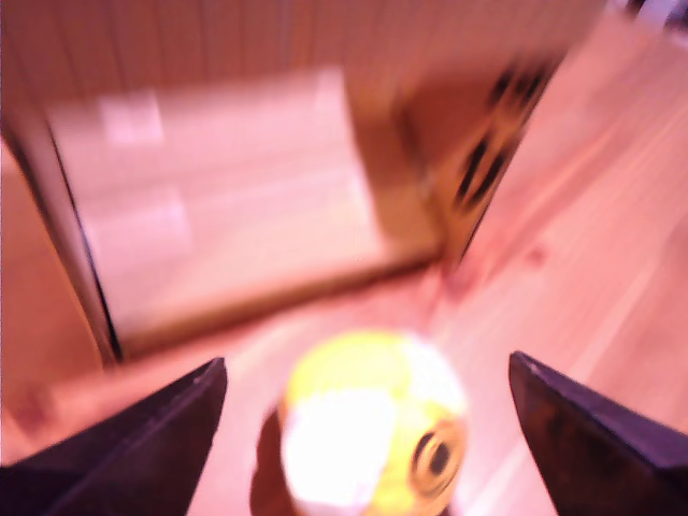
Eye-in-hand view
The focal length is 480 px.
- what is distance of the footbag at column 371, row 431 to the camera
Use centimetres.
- 10.6 centimetres
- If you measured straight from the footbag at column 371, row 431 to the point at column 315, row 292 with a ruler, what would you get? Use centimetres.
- 8.2 centimetres
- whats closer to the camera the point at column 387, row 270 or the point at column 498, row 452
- The point at column 498, row 452
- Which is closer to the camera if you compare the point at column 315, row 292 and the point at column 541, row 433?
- The point at column 541, row 433
